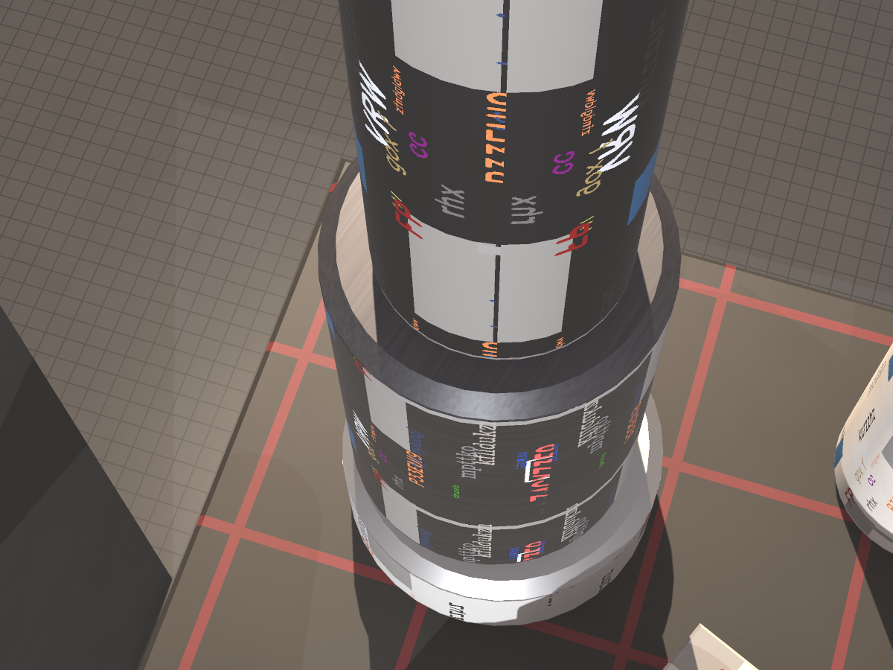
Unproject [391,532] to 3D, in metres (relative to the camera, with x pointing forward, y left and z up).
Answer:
(0.417, 0.014, -0.051)

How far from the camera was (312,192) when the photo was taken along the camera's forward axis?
4.403ft

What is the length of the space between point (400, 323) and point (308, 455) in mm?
151

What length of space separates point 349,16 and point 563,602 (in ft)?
0.754

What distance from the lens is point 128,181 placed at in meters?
1.349

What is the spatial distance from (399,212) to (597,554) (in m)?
0.168

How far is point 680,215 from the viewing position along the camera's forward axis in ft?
4.359

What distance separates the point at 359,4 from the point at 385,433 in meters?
0.139

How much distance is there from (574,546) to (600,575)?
13 mm

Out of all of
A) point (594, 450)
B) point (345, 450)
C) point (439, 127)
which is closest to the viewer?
point (439, 127)

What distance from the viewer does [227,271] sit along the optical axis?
1314 millimetres

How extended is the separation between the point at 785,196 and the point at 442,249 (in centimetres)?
110.0

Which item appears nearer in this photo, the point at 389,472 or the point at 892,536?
the point at 389,472

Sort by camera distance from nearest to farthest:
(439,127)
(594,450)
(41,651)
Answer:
(439,127), (594,450), (41,651)

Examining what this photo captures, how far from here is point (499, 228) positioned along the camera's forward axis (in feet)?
0.862

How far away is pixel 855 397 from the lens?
46.8 centimetres

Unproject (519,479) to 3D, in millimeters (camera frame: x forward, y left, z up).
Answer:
(349, -16, -31)

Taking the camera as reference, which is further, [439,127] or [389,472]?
[389,472]

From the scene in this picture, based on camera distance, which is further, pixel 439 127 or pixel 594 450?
pixel 594 450

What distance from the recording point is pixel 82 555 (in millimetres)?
992

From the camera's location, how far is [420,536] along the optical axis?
403mm

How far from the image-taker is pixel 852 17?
4.607 ft

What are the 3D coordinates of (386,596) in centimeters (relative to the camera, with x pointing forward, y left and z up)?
(44.6, 1.6, -7.2)
